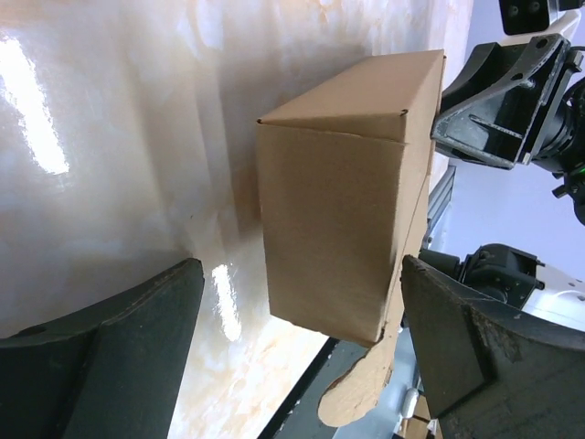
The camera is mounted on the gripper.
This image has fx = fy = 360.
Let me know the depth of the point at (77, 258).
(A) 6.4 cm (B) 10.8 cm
B
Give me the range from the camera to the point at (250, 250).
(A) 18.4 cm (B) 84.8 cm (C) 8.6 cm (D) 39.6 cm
A
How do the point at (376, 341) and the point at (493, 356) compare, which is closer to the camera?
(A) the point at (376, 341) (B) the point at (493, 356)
B
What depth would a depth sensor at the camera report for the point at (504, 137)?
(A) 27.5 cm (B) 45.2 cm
A
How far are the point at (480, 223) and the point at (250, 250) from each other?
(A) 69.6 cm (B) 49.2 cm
A
